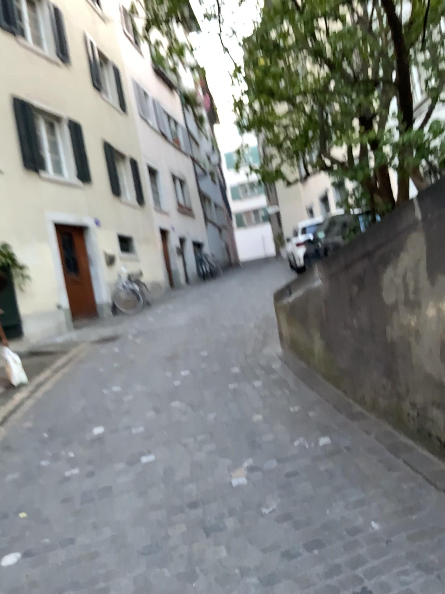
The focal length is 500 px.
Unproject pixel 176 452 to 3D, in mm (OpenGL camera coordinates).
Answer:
(-315, -1124, -3457)

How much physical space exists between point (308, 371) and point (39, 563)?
273 cm

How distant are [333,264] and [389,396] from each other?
1.25m

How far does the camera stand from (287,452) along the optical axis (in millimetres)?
3137

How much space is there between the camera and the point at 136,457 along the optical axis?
3.49m

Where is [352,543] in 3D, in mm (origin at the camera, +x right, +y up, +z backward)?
(578, -1114, -2199)

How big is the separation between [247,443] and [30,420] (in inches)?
96.5

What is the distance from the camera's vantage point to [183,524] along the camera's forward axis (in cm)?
261

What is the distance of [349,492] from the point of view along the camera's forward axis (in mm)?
2588

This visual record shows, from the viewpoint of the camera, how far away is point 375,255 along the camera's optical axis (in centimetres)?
321

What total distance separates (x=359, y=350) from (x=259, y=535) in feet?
5.39

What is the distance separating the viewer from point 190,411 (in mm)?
4238

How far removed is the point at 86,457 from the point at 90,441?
28 centimetres

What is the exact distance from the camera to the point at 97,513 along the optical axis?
2.90m

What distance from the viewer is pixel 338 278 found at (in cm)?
391

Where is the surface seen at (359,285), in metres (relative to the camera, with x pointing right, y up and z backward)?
(0.97, 0.04, -3.50)

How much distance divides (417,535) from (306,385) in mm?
2118

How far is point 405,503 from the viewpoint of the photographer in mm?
2420
